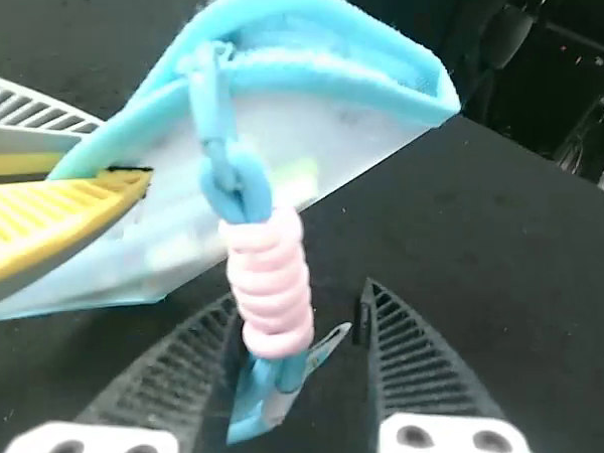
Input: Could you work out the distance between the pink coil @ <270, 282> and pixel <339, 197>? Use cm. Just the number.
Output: 24.0
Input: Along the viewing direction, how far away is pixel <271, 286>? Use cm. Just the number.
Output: 11.1
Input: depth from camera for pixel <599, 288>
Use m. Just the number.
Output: 0.332
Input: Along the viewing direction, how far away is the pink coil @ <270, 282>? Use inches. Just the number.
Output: 4.4
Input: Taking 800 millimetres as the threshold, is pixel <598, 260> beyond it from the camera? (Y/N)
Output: N
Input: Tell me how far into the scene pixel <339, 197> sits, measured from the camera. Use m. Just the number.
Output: 0.346
